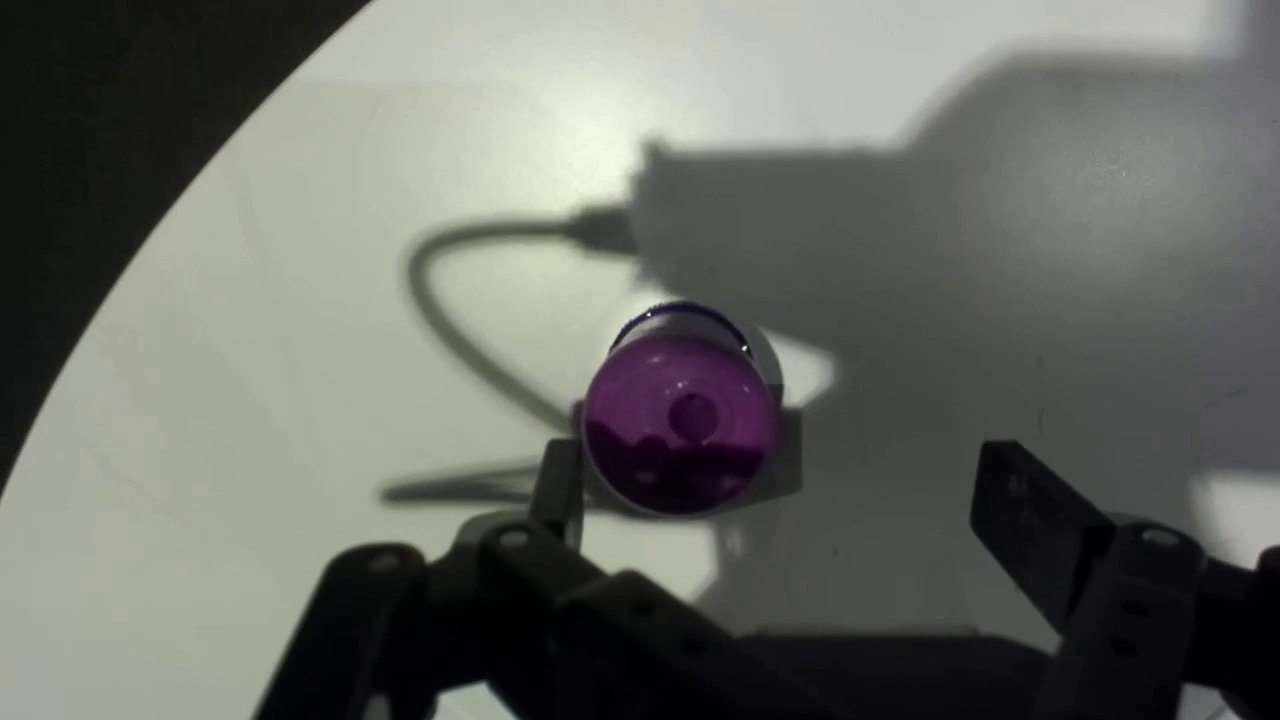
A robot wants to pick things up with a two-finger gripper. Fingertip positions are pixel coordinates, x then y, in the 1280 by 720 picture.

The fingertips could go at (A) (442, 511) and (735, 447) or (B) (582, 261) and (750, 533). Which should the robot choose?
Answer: B

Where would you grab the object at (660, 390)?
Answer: [[556, 385], [807, 405]]

